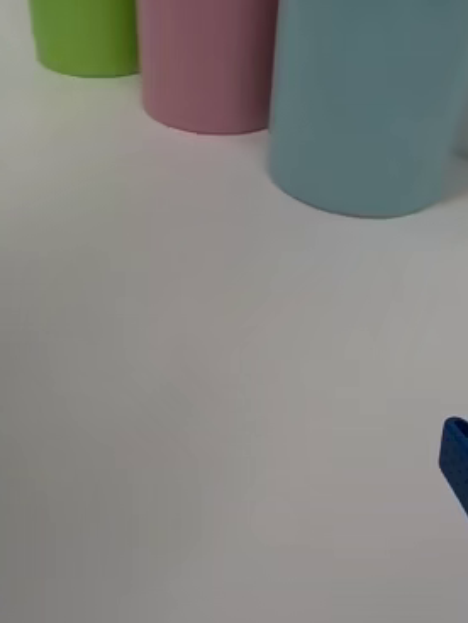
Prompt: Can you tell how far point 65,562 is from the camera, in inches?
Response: Looks like 11.6 in.

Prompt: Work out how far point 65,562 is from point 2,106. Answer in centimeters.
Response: About 47.6 cm apart.

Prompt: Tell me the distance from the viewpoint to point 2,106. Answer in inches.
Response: It's roughly 24.5 in from the lens.

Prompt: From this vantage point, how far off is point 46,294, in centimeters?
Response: About 42.4 cm.

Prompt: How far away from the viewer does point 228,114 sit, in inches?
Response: Looks like 23.3 in.

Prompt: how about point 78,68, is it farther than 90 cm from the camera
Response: no

